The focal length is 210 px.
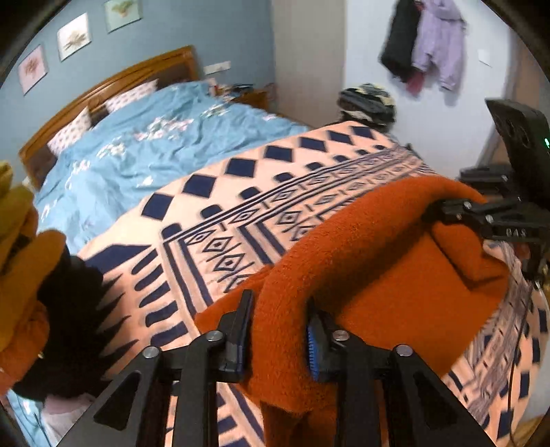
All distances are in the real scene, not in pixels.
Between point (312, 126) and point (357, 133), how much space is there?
5.497 feet

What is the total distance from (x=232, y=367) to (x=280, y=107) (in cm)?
253.9

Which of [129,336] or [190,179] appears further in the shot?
[190,179]

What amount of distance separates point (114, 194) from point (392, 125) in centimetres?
162.2

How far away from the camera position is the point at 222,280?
0.820ft

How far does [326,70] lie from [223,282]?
6.048 ft

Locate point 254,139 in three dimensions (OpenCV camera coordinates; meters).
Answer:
(-0.071, -0.342, 0.662)

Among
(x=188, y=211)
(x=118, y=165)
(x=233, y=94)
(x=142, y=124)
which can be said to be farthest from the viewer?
(x=233, y=94)

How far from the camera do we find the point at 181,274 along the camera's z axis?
0.26 metres

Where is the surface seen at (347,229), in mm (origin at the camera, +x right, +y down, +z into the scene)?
(38, -5, 109)

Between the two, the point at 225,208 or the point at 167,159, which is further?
the point at 167,159

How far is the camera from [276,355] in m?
0.07

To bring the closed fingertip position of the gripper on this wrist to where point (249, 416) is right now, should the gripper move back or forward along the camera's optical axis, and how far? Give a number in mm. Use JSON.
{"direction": "forward", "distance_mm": 26}

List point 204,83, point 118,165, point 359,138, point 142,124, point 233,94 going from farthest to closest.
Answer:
point 233,94, point 204,83, point 142,124, point 118,165, point 359,138

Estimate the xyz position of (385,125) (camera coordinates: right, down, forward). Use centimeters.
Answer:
(77.2, -80.1, 118.4)

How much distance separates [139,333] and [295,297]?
9.27 inches

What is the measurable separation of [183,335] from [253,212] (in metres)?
0.20

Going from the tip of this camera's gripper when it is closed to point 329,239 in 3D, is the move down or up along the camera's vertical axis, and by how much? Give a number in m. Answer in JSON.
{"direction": "up", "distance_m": 0.035}

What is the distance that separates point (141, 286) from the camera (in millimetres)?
247

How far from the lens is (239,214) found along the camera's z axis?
1.023 ft

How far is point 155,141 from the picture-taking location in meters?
0.72

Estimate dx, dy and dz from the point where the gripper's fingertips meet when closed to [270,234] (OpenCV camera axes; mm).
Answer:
(-7, -42, 156)

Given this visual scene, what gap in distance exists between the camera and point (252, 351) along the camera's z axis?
0.08 m

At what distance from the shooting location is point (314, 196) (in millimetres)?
328

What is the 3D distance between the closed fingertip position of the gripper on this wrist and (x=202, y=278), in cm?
15.3

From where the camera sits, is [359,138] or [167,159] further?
[167,159]

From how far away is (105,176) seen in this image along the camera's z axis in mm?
586
